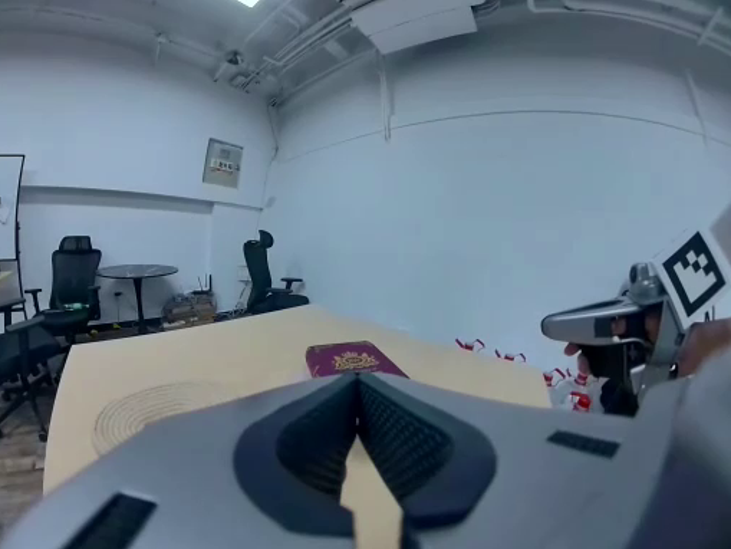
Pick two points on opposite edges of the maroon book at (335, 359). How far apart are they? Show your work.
Real size ~ 17.4 cm
Opposite edges: (306, 359), (389, 359)
Size in pixels = 389 - 306 = 83 px
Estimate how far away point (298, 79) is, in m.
2.257
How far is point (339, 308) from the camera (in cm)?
208.1
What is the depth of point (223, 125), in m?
2.119
